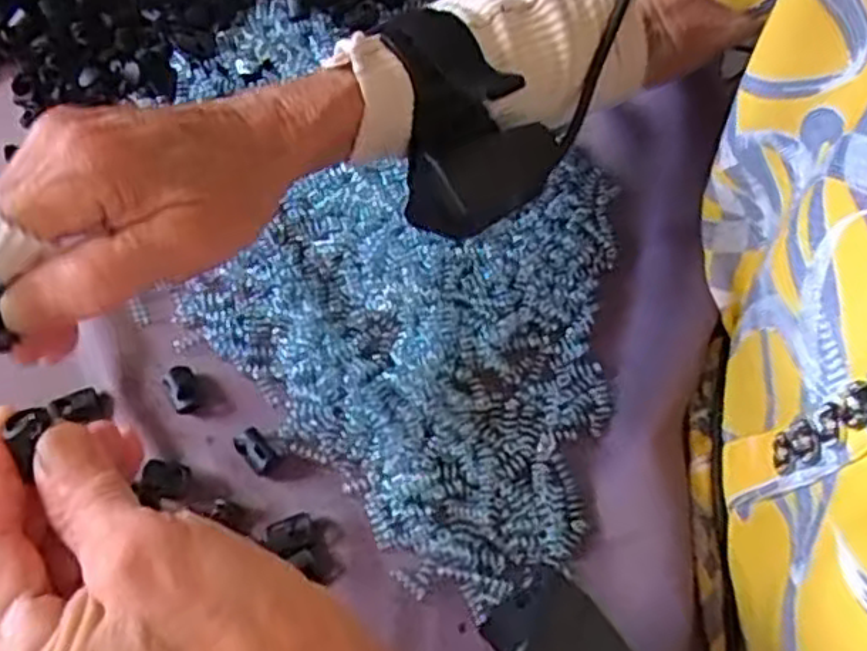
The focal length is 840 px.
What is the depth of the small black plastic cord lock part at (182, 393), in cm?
37.4
